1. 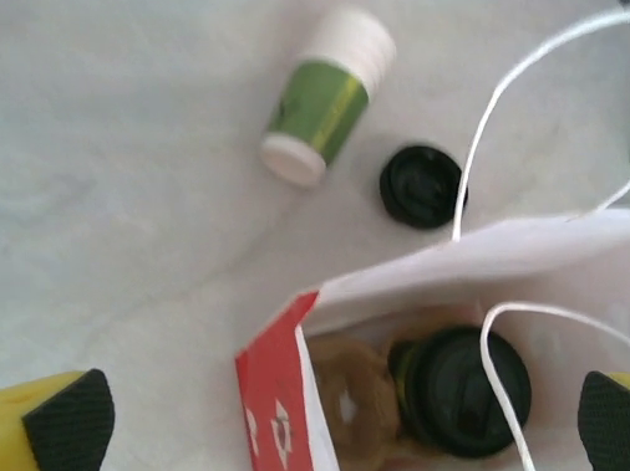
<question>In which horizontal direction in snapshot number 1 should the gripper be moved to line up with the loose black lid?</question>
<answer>right</answer>
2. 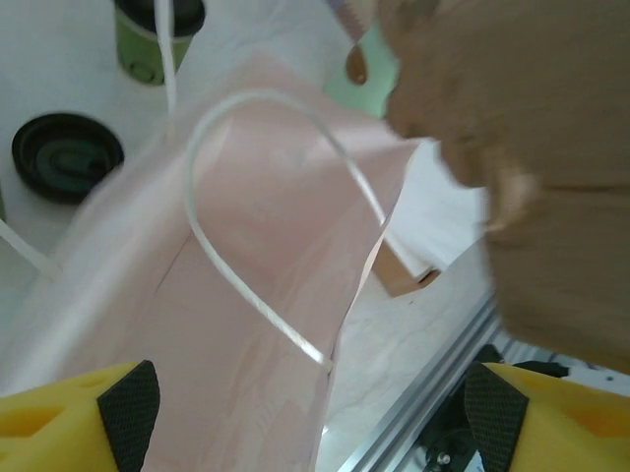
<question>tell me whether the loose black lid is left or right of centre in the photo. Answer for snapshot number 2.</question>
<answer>left</answer>
